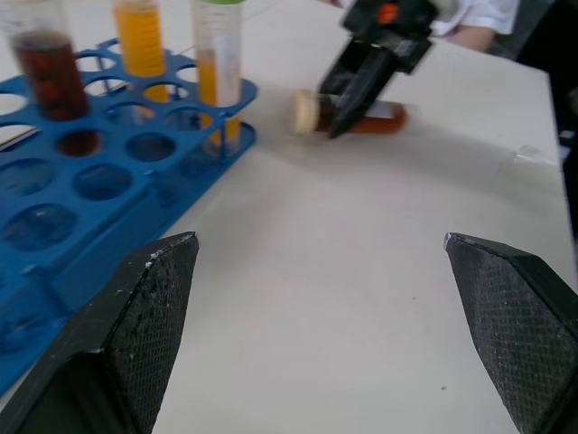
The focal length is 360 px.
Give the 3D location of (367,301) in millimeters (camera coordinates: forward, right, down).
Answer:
(205, 44, 48)

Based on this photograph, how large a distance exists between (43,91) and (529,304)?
0.237 metres

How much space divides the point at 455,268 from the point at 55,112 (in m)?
0.222

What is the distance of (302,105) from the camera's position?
0.898 feet

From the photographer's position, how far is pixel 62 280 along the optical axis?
156 mm

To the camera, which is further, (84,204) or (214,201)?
(214,201)

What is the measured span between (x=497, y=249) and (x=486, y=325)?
0.018 meters

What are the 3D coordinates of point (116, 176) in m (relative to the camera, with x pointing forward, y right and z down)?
(0.193, -0.095, -0.023)

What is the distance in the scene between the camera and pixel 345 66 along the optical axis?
29.1cm

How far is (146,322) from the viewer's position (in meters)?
0.066

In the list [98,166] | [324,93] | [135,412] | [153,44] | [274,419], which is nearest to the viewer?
[135,412]

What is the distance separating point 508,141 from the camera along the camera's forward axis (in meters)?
0.360

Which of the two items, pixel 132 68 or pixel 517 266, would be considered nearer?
pixel 517 266

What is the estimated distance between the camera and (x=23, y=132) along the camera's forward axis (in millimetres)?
219

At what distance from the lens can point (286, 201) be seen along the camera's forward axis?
25.3 cm

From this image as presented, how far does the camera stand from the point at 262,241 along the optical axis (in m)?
0.225

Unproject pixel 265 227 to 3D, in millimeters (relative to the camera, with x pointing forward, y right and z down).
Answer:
(234, -16, 6)

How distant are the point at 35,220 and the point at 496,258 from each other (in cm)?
18.8

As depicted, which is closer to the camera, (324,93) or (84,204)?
(84,204)

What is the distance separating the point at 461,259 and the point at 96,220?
0.152m

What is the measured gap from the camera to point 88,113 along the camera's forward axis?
0.215m

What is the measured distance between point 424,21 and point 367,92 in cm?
5.7

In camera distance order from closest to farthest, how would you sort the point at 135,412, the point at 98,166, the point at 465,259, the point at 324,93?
the point at 135,412 < the point at 465,259 < the point at 98,166 < the point at 324,93
